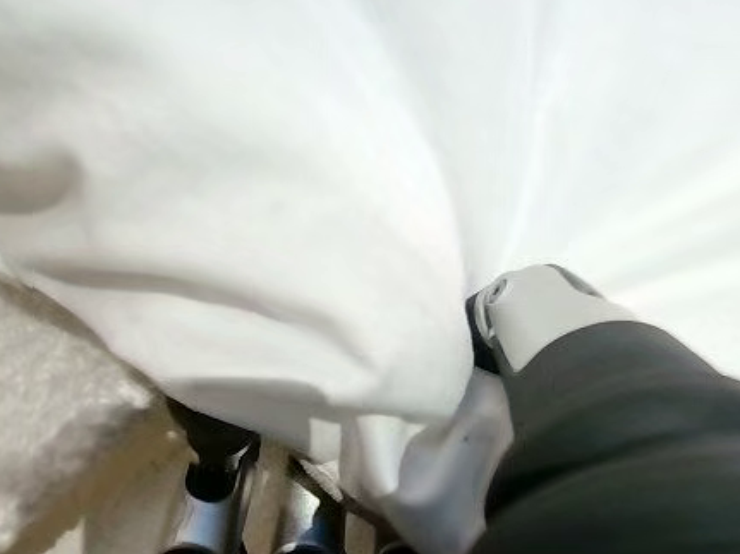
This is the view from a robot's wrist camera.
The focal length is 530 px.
[INFO] foreground pick, point (x=309, y=127) vs point (x=55, y=467): point (x=309, y=127)
[INFO] the cloth at (x=328, y=220) depth: 94mm
[INFO] point (x=335, y=186) depth estimate: 95mm
[INFO] estimated depth of point (x=115, y=69): 95mm
[INFO] measured depth of point (x=225, y=246): 95mm
[INFO] point (x=244, y=4) distance to camera: 97mm
